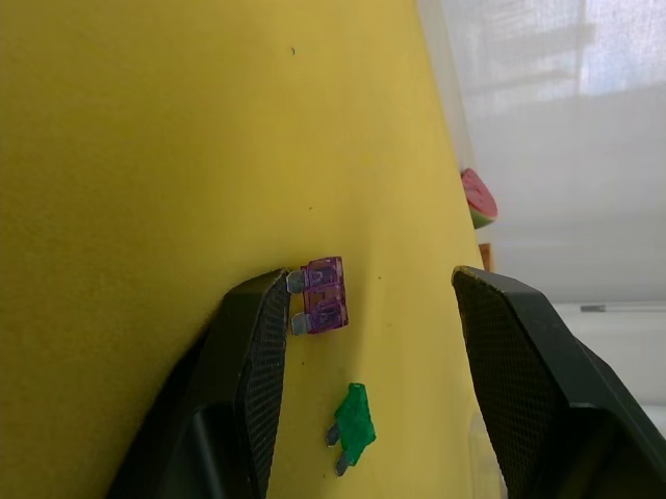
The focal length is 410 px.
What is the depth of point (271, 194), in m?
0.101
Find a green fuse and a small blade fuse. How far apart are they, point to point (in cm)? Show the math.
Green fuse: pixel (354, 426), depth ≈ 11.2 cm
Small blade fuse: pixel (324, 294), depth ≈ 9.9 cm
Difference in the image plane ≈ 3.9 cm
Depth difference = 11.2 − 9.9 = 1.3 cm
Total distance = √(difference in the image plane² + depth difference²) = √(3.9² + 1.3²) = 4.1 cm
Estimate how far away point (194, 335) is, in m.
0.070
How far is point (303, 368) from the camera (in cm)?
10.2
